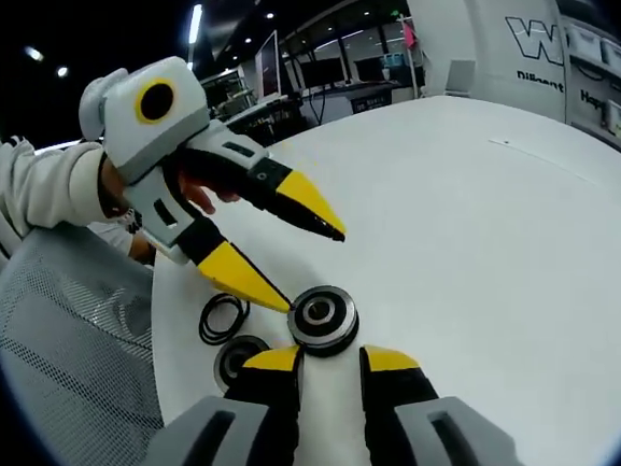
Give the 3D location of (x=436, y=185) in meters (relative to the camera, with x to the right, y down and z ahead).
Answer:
(0.142, -0.055, 0.228)

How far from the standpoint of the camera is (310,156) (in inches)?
16.13

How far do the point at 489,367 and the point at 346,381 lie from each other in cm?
8.3

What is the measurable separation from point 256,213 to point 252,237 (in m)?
0.051

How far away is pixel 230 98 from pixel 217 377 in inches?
162.39

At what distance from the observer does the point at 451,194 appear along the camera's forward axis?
208mm

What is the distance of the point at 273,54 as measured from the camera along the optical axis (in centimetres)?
57.3

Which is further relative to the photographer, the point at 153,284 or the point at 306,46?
the point at 306,46

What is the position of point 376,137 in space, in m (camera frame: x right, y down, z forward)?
(0.128, -0.191, 0.413)

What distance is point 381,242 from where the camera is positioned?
0.603ft

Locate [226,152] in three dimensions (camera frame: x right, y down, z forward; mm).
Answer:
(-56, -54, 138)

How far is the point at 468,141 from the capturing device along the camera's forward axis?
1.020 feet

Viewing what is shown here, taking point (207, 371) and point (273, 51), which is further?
point (273, 51)

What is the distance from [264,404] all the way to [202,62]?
5.552 metres

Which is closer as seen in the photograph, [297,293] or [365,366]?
[365,366]

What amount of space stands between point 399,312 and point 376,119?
55.7cm

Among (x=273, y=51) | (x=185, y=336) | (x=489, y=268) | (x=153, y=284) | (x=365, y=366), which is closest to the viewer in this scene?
(x=365, y=366)

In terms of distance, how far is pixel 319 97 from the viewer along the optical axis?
6.516 feet

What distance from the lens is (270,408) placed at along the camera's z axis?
2.11 inches

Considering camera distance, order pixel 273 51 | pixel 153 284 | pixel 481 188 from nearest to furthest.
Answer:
pixel 481 188
pixel 153 284
pixel 273 51

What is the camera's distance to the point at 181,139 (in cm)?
12.9

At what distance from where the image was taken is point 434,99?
2.365ft

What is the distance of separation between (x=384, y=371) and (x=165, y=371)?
6.77 inches
